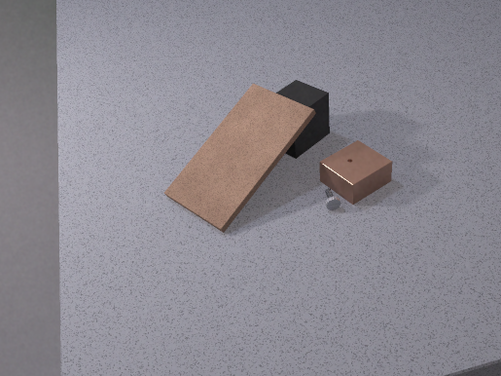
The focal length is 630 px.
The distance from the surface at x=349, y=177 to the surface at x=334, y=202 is 3.7 centimeters.
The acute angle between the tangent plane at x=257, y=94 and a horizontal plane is 23°.
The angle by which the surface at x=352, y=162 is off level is 2°.
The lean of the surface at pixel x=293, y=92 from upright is 90°.
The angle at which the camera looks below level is 41°.
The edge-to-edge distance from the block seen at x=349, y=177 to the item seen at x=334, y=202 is 0.9 centimeters.
